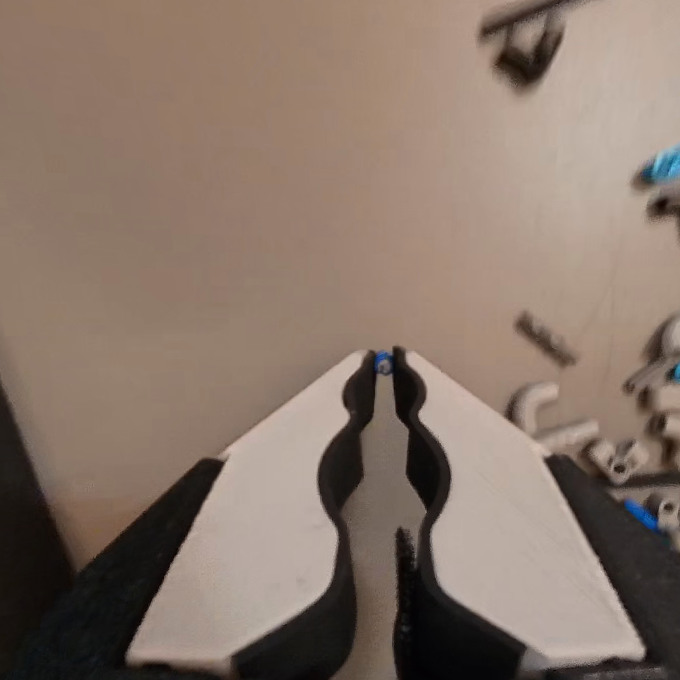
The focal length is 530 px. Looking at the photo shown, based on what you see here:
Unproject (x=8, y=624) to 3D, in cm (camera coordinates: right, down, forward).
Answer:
(-10.4, 9.1, 16.7)

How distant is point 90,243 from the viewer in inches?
7.11

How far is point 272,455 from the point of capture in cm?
9.5

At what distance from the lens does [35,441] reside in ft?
0.600

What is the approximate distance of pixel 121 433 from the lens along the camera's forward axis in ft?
0.597

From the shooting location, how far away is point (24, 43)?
179mm

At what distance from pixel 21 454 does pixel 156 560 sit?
0.129 meters

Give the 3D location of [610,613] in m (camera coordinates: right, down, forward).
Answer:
(0.035, 0.035, 0.061)

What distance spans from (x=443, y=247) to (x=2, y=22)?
14.5 centimetres

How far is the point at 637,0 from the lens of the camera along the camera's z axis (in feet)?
0.564

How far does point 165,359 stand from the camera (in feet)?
0.594

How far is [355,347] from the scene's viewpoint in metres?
0.179

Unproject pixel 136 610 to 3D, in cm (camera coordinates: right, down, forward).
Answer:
(-2.6, 3.6, 6.8)

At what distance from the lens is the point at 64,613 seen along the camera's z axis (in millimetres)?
68

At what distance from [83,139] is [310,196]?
0.229ft
